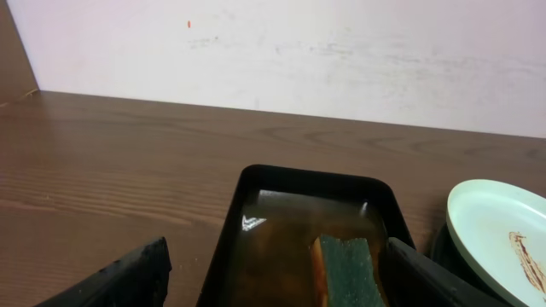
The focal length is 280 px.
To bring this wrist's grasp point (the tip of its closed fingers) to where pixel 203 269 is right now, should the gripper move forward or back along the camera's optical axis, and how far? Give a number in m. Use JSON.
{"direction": "forward", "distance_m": 0.174}

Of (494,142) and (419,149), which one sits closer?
(419,149)

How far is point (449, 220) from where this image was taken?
0.967 ft

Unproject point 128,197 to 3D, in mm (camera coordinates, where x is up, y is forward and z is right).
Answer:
(-54, 346, -185)

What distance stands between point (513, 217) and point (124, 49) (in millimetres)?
703

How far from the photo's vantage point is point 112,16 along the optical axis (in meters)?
0.530

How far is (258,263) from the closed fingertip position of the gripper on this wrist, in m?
0.196

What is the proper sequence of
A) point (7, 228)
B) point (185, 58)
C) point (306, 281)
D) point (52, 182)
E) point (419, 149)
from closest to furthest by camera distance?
point (306, 281) → point (7, 228) → point (52, 182) → point (419, 149) → point (185, 58)

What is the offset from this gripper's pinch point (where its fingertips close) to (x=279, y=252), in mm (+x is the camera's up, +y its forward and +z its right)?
(-69, 194, 5)

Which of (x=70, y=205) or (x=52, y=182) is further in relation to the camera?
(x=52, y=182)

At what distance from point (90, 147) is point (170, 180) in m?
0.167

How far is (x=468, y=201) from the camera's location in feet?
1.120

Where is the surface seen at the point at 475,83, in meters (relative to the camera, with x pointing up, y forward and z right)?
(0.144, 0.560, 0.408)

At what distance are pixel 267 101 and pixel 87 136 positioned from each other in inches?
13.39

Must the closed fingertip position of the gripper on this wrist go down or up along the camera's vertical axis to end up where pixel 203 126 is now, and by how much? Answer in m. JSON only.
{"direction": "up", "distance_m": 0.086}

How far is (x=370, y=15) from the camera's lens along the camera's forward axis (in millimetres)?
503

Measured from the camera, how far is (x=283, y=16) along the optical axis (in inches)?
20.09

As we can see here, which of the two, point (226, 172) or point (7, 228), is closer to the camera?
point (7, 228)

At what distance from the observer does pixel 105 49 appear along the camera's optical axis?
0.564m

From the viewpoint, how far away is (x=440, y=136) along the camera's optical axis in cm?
57.8

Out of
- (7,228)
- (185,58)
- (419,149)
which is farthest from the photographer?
(185,58)

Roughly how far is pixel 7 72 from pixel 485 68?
0.954 meters

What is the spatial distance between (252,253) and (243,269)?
0.067 feet

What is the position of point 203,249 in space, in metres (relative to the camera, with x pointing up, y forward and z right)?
(-0.099, 0.288, -0.075)

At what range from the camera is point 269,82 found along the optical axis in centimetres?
57.7

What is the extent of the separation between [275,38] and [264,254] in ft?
1.337

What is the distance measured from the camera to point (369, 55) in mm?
539
